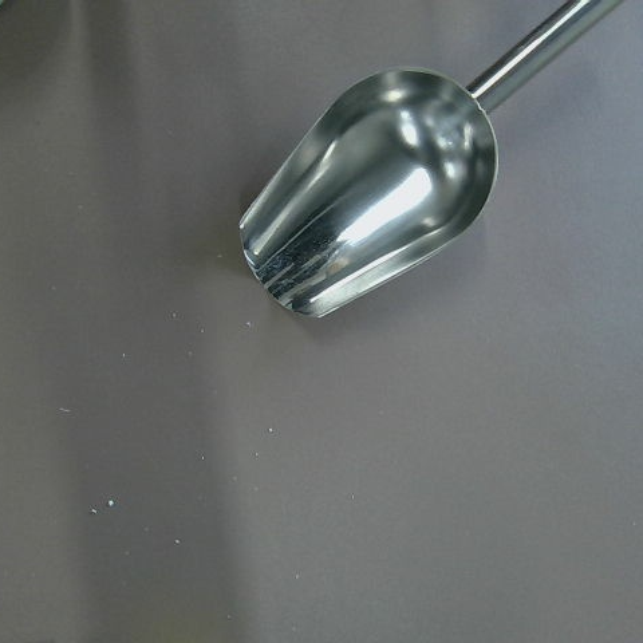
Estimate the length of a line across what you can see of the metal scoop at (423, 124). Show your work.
True span ≈ 8.5 cm
Edges: (374, 75), (489, 190)
Span in pixels = √((489 − 374)² + (190 − 75)²) = 163 px
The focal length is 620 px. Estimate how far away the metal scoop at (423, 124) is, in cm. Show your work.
Distance = focal length × true span / span in pixels = 620 × 8.5 / 163 = 32.3 cm
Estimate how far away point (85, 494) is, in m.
0.362
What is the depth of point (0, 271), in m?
0.362
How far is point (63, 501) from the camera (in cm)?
36.2
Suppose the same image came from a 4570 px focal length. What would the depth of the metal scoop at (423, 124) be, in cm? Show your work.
Distance = focal length × true span / span in pixels = 4570 × 8.5 / 163 = 238.3 cm
